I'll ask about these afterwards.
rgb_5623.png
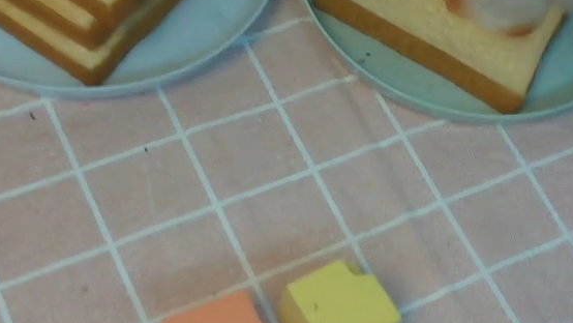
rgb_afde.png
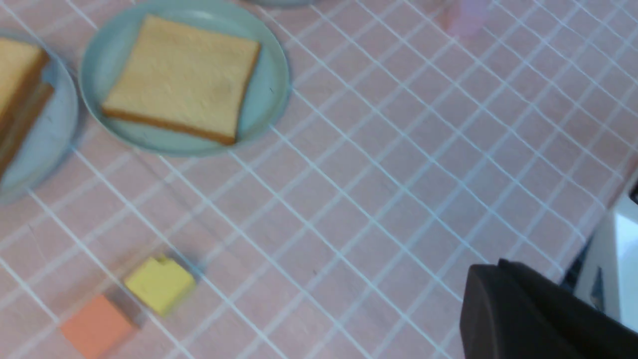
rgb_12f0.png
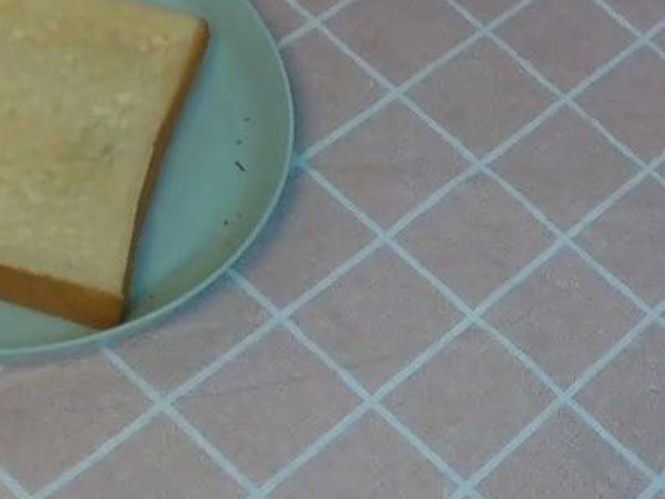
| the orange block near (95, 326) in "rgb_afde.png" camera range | 32 centimeters |
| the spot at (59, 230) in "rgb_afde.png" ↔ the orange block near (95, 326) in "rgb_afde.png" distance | 10 centimeters |
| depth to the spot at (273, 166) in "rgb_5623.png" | 46 centimeters |
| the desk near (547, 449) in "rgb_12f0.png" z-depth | 50 centimeters |
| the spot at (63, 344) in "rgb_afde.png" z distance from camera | 34 centimeters |
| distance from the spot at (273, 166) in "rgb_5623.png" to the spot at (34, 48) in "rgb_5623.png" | 12 centimeters |
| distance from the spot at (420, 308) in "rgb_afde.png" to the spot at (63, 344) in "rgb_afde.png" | 30 centimeters |
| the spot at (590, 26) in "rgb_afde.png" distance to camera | 66 centimeters |
